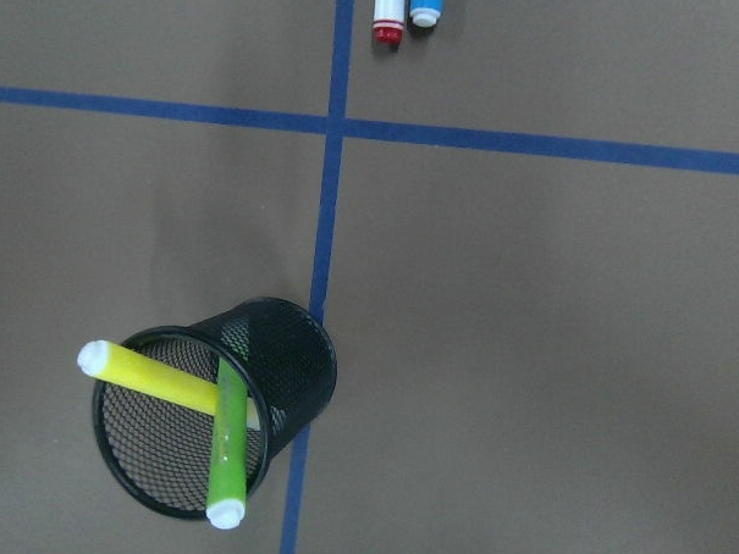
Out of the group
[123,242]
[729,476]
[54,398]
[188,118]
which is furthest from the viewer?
[54,398]

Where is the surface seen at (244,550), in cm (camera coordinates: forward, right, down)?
(36.8, -8.1, 17.8)

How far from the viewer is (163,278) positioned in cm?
35.6

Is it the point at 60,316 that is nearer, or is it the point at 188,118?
the point at 188,118

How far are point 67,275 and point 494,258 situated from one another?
0.275 metres

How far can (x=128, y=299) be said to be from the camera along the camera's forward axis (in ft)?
1.195

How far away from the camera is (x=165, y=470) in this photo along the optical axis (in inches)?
11.13

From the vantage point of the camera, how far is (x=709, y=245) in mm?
273

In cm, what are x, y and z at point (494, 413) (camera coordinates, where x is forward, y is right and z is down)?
(31.2, 6.9, 7.6)

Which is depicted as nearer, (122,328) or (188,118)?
(188,118)

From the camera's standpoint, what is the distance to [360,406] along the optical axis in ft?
1.091

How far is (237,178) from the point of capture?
1.093ft

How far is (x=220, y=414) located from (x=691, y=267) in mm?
240

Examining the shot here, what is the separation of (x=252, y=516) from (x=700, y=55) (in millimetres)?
361

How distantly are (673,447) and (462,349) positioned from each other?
0.390 feet

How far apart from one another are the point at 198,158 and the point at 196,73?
1.91 inches

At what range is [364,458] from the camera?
33.6 centimetres

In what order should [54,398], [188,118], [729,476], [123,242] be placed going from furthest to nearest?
1. [54,398]
2. [123,242]
3. [188,118]
4. [729,476]

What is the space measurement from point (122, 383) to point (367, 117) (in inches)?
7.14

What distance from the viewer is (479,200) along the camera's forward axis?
29.8 cm

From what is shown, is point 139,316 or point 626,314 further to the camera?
point 139,316

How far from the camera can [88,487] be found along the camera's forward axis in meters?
0.395

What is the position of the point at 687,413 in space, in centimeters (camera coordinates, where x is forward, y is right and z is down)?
(28.6, 16.2, 7.0)
